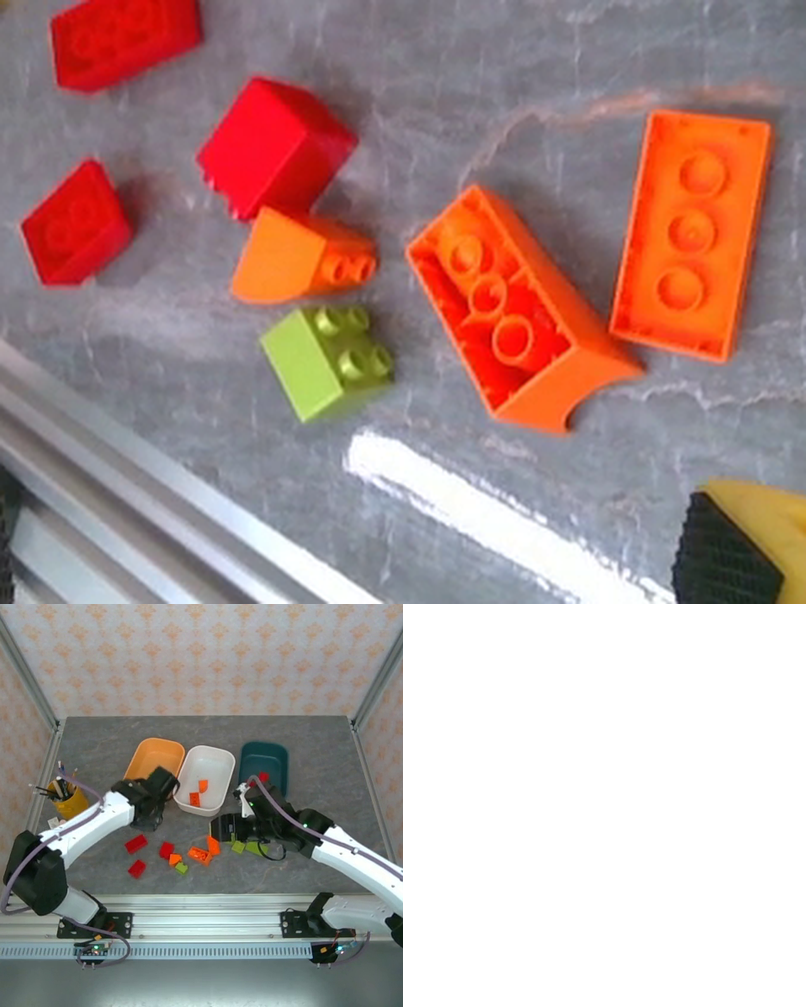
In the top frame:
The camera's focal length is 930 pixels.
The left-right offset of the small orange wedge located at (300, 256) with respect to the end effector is 0.5 in left.
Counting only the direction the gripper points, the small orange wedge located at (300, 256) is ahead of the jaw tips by 7.4 in.
